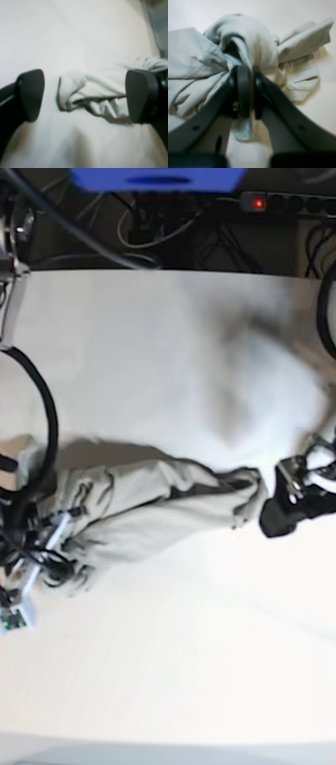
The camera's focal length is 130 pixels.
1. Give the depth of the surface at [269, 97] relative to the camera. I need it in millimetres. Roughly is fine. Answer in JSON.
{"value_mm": 82}
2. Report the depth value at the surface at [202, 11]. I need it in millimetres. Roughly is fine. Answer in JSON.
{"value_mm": 205}
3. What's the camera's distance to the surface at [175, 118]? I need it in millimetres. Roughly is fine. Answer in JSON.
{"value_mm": 200}
